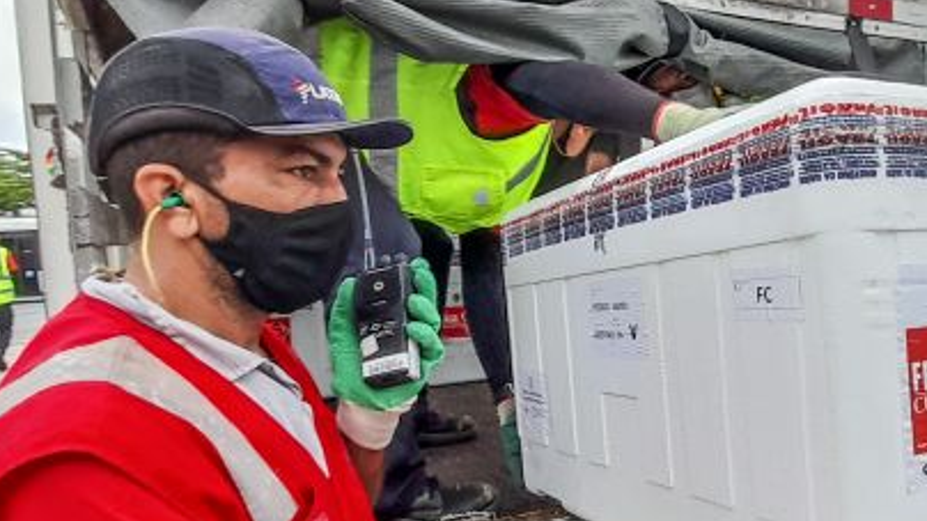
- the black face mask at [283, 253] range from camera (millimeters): 892
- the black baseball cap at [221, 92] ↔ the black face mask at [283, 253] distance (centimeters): 14.2
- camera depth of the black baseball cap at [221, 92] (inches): 33.6
